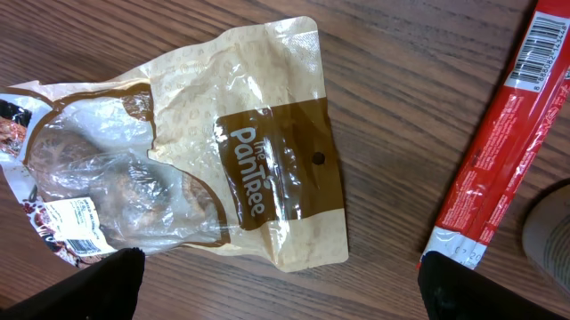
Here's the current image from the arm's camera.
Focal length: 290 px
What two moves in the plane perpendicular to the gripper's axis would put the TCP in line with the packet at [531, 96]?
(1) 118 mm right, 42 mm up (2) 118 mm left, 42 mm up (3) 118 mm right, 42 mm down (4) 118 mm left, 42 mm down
(1) 118 mm right, 42 mm up

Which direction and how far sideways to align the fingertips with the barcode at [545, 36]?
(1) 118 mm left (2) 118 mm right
(2) 118 mm right

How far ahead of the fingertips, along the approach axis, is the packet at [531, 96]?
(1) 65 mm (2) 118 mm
(1) 65 mm

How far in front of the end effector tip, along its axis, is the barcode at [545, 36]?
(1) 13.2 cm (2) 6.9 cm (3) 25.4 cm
(2) 6.9 cm

